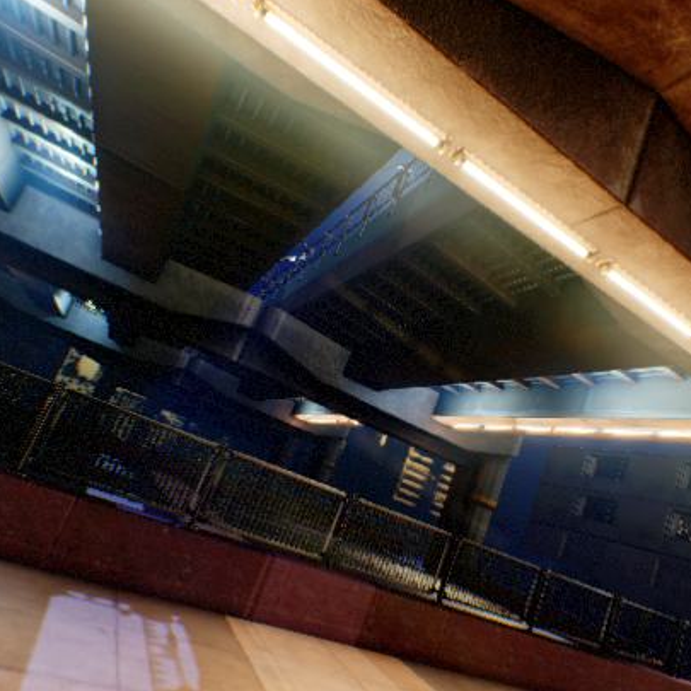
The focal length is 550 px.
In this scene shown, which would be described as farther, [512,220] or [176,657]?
[512,220]

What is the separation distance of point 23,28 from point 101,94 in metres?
3.60

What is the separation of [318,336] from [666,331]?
19.4 meters

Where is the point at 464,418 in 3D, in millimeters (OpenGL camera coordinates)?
(5884, -3625, -25842)

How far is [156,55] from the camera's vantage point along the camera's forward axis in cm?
975

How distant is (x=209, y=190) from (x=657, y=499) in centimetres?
3026

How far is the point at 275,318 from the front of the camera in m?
25.8

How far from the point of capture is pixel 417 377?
2219cm

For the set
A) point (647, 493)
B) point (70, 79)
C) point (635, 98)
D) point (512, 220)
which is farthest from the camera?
point (647, 493)

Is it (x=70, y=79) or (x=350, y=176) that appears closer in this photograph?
(x=350, y=176)

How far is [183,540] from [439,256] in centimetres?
1080

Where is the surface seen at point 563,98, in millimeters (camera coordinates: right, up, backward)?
(2339, 2599, -5816)

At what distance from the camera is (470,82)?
214 inches

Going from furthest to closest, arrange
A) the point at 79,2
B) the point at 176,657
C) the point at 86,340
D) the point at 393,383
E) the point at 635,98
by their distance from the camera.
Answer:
the point at 86,340, the point at 393,383, the point at 79,2, the point at 635,98, the point at 176,657

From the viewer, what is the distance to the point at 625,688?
10.3 meters

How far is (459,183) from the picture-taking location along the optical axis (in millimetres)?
6923

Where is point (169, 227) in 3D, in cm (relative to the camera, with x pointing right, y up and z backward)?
(-508, 339, -1719)

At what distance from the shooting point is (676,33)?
5542 mm

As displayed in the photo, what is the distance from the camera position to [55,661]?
467 cm

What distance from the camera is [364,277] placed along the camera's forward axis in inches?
736

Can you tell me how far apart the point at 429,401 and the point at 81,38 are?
20.5 m

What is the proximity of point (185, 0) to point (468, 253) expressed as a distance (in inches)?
373

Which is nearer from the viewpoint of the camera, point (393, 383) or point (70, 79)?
point (70, 79)
